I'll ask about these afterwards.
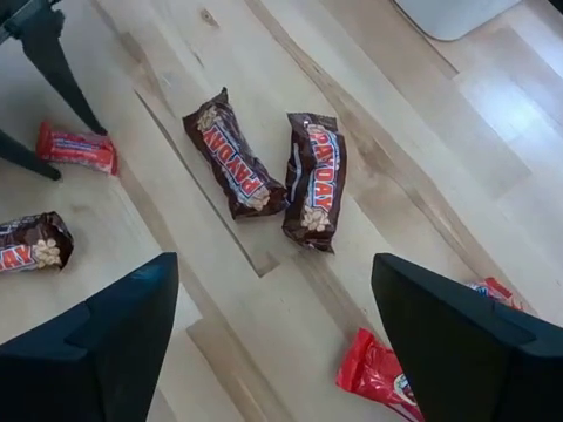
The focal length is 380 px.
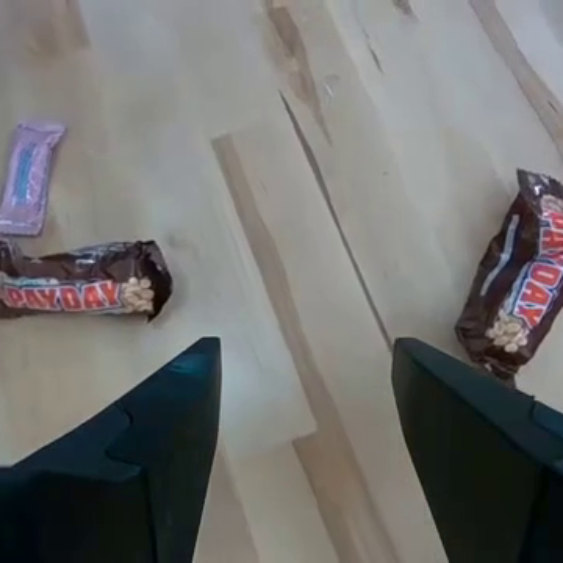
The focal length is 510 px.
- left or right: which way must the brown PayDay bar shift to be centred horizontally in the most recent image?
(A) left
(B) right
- (A) left
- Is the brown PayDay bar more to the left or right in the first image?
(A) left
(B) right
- (A) left
